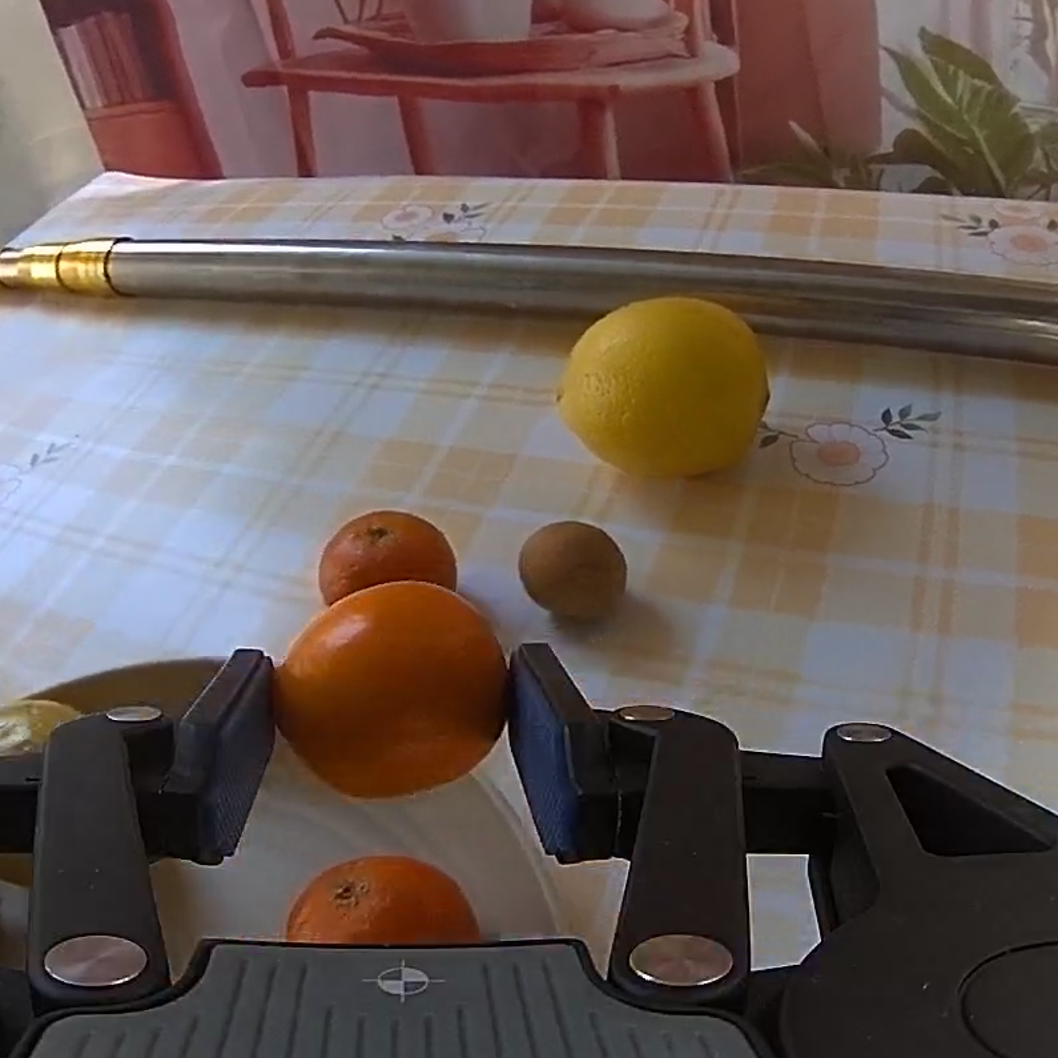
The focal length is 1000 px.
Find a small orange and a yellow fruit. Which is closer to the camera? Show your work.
Small orange: at (395, 902), depth ≈ 17.5 cm
Yellow fruit: at (662, 386), depth ≈ 27.0 cm
Comparison: 17.5 < 27.0
Closer: small orange
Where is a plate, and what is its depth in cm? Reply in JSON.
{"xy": [470, 831], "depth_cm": 20.0}
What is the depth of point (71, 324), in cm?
48.5
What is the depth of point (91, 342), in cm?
46.3
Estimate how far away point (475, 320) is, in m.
0.394
